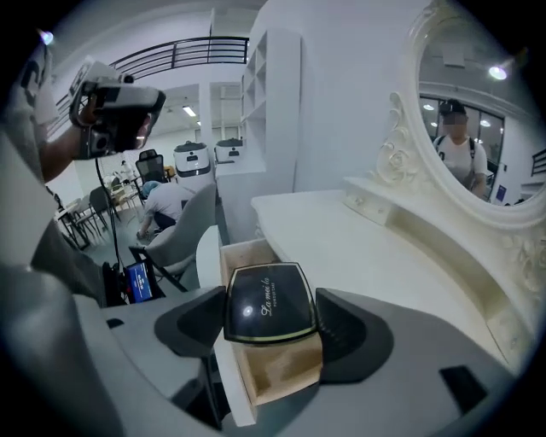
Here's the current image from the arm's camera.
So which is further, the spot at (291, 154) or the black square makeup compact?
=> the spot at (291, 154)
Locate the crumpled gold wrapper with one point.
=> can't see any crumpled gold wrapper
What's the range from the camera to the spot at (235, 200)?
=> 95.7 cm
